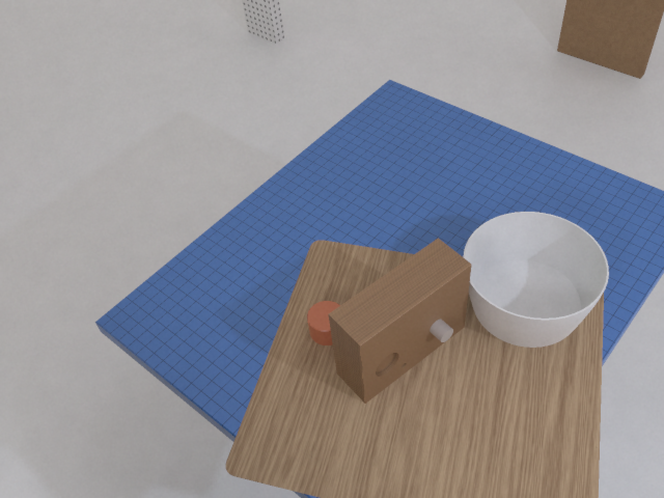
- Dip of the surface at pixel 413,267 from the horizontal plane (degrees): 0
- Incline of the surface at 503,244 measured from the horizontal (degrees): 77
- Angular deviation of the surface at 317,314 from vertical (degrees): 90
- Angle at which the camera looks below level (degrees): 49
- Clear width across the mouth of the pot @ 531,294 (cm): 18
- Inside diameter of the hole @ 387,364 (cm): 4
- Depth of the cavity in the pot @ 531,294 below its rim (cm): 8
